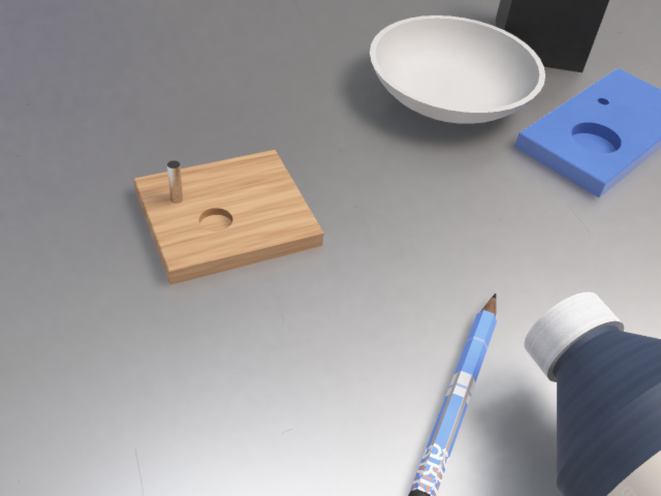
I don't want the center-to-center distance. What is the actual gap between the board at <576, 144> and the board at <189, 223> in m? 0.119 m.
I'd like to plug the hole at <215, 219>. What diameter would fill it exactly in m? 0.014 m.
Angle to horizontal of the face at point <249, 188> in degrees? 0°.
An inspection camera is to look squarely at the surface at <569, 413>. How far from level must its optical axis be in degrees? 11°.
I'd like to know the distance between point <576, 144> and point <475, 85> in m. 0.068 m.
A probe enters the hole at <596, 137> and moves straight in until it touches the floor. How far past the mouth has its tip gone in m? 0.007 m.
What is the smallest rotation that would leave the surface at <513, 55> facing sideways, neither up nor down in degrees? 33°.
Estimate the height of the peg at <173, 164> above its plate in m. 0.019 m.
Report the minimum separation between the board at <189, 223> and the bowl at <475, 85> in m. 0.067 m.
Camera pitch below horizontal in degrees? 46°.
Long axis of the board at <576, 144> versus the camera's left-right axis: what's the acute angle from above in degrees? 44°.
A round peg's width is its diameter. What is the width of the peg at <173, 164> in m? 0.005 m.
